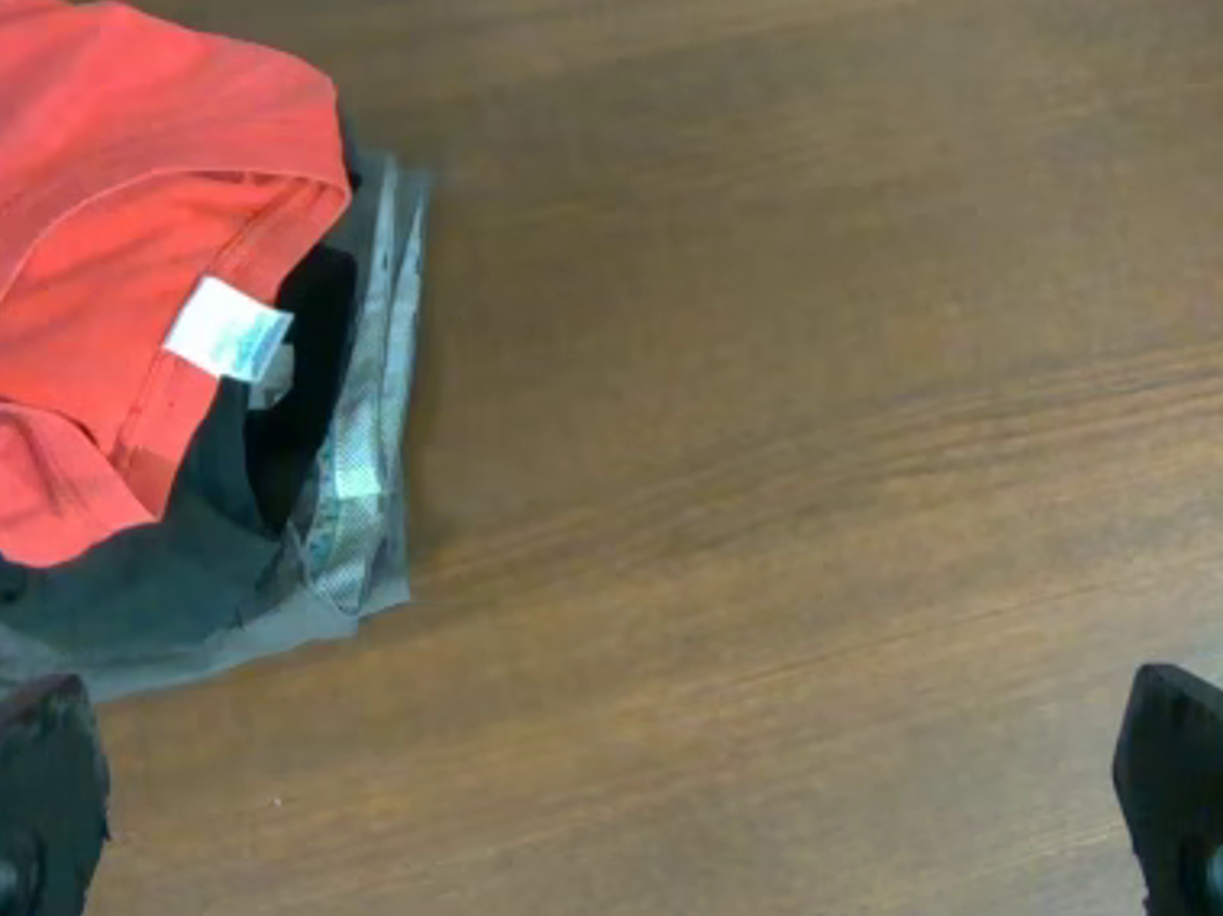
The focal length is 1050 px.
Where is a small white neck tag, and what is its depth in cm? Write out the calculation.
Pixel: (224, 337)
Endpoints: (181, 310), (273, 356)
Size in pixels = sqrt((273 - 181)^2 + (356 - 310)^2) = 103 px
Physical size: about 3.8 cm
Distance from the camera = focal length * physical size / size in pixels = 1050 * 3.8 / 103 = 38.7 cm
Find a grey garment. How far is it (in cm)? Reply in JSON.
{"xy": [72, 620], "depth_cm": 38.5}
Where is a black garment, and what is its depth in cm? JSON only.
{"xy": [266, 433], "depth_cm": 45.7}
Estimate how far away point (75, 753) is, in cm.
9.1
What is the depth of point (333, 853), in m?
0.441
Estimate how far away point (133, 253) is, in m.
0.389
